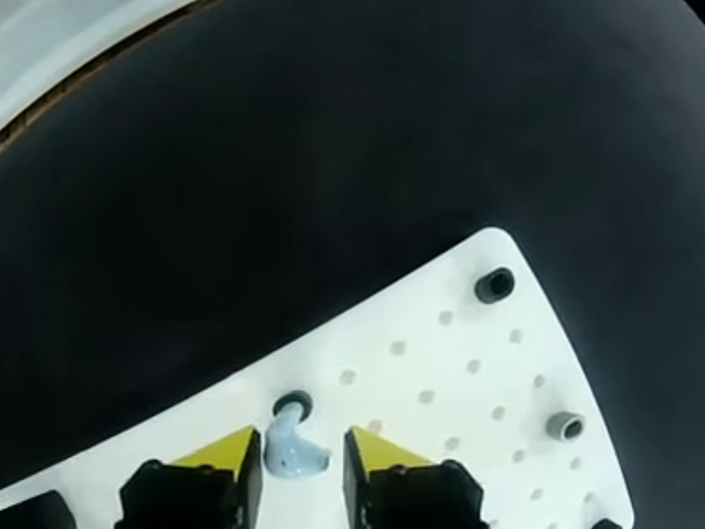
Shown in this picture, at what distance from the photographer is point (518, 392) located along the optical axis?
13.2 centimetres

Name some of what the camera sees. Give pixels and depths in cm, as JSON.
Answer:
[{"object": "pale blue earbud", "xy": [295, 454], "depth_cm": 9.3}, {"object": "small dark peg", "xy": [300, 400], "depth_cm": 12.2}, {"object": "pegboard", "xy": [449, 398], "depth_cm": 13.1}]

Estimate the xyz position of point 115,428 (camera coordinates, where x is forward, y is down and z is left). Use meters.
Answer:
(0.128, 0.065, 0.094)

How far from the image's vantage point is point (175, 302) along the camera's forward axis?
0.462ft

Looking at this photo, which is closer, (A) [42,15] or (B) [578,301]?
(B) [578,301]

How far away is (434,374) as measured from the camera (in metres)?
0.133

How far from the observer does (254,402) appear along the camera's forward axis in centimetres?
12.9

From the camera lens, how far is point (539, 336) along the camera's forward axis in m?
0.138

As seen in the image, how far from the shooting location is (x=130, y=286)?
5.59 inches

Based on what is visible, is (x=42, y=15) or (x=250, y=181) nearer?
(x=250, y=181)

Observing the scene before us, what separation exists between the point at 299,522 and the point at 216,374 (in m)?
0.063

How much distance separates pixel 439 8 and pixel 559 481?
23.4 cm

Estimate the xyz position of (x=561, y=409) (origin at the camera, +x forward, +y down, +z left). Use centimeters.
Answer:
(13.1, 5.4, -8.2)

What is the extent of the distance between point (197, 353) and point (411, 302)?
8.0 centimetres

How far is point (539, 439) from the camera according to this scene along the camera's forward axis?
0.420 feet

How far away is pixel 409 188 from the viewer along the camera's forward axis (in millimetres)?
154

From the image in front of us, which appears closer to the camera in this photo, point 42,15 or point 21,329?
point 21,329

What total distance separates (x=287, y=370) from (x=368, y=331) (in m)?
0.031
